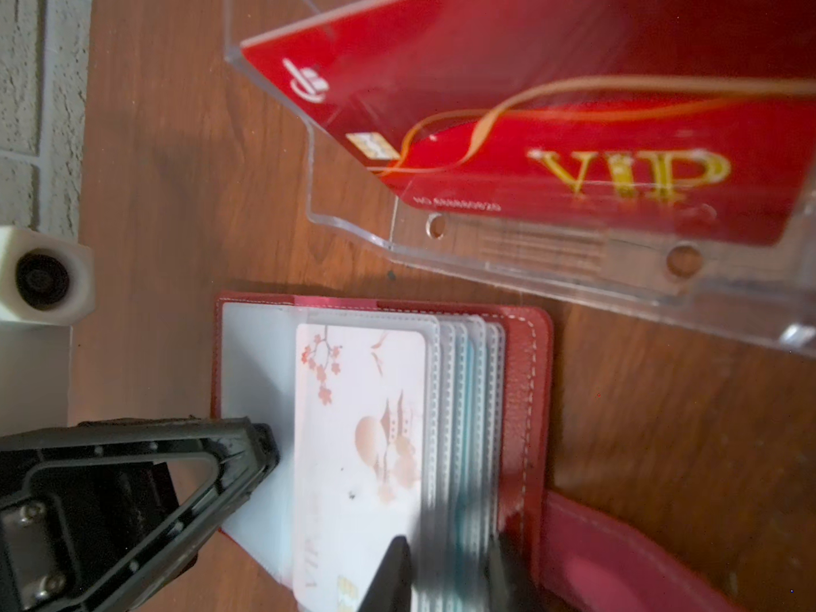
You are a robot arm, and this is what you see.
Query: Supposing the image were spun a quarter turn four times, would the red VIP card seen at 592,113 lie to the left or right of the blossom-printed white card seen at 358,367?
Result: right
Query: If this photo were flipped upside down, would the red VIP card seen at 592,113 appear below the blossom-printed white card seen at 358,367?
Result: yes
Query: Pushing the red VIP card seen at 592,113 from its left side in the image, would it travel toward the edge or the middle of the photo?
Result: the edge
